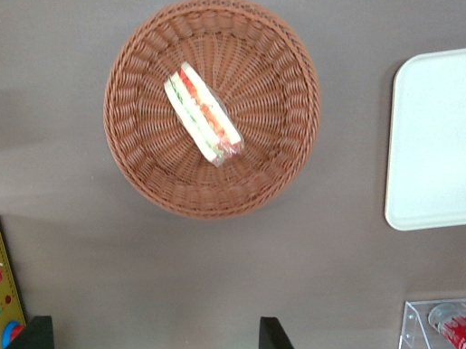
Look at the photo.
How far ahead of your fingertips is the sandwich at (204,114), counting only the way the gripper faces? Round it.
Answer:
12 in
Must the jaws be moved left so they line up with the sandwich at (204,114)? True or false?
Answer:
false
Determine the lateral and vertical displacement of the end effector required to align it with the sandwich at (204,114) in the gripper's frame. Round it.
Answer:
1 in right, then 5 in up
